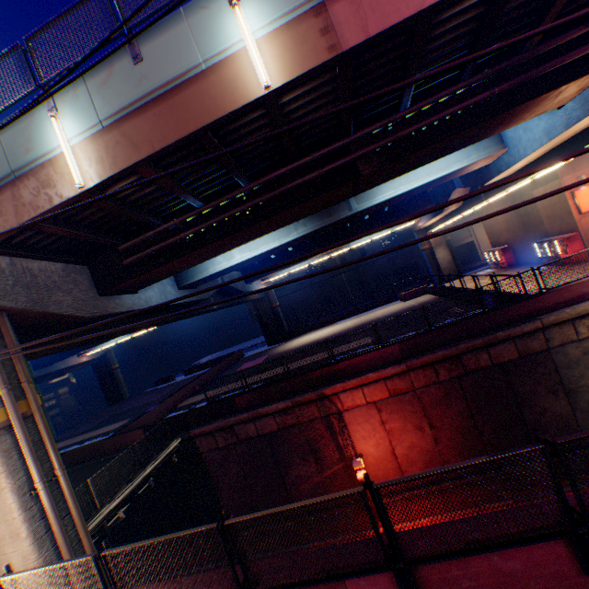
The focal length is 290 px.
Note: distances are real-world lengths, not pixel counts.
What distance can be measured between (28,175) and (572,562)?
12.8 meters

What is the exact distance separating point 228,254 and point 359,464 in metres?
11.9

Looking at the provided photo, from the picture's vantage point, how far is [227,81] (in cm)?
645

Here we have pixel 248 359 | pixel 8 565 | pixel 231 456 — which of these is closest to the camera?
pixel 8 565

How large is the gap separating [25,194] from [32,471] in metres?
7.18

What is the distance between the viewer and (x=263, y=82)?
6188mm

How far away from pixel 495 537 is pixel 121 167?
9.64 metres

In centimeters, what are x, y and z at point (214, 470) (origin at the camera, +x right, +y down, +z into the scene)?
(-443, 981, 1639)

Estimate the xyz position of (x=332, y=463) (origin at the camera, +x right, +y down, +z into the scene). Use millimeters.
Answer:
(1971, 8714, 15195)

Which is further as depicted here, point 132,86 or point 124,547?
point 132,86

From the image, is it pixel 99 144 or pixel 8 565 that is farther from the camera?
pixel 99 144

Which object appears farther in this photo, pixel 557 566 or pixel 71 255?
pixel 71 255

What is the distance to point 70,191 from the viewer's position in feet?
23.9

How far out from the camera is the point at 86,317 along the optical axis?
1043cm

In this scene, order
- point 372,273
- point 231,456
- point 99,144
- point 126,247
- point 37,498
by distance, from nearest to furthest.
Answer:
1. point 99,144
2. point 37,498
3. point 126,247
4. point 231,456
5. point 372,273

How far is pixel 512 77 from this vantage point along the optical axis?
849 centimetres

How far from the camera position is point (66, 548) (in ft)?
25.3

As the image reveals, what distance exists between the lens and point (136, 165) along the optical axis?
7.00 m

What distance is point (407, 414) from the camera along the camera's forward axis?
14.4 m

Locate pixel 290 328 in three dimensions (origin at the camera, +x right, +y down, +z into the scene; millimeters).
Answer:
(-748, 6070, 53219)

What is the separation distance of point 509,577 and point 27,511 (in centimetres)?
1047

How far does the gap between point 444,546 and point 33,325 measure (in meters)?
12.4

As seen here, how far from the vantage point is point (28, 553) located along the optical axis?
738 cm
